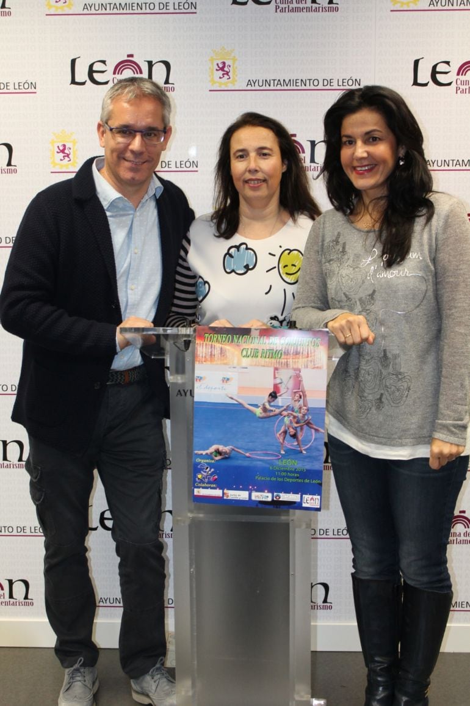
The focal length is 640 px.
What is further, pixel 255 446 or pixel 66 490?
pixel 66 490

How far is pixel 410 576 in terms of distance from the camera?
1.65 metres

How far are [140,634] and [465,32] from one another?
2289mm

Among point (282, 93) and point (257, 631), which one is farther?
point (282, 93)

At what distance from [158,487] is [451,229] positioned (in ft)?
3.75

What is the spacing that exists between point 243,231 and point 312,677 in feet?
5.15

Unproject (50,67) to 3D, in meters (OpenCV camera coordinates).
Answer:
(-0.66, -1.02, 2.30)

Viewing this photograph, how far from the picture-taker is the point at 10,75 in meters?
2.31

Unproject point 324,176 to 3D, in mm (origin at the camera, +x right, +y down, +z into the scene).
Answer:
(249, -489, 1787)

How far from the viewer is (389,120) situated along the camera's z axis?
156cm

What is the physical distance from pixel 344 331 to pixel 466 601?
160cm

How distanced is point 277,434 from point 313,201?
0.84 meters

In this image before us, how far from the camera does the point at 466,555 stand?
2471mm

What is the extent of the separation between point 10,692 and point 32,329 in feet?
4.25

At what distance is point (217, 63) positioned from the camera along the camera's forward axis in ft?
7.54

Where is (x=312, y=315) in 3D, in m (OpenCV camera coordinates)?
(0.19, -0.09, 1.60)

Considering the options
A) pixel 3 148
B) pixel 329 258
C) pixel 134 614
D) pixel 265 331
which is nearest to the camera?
pixel 265 331

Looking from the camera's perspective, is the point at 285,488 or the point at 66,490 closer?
the point at 285,488

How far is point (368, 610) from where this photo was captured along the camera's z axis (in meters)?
1.73

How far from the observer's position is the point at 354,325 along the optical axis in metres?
1.41

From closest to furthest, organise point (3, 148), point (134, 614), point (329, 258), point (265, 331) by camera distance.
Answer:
point (265, 331) → point (329, 258) → point (134, 614) → point (3, 148)

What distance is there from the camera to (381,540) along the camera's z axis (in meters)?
1.70

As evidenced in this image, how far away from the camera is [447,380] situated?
4.87 ft
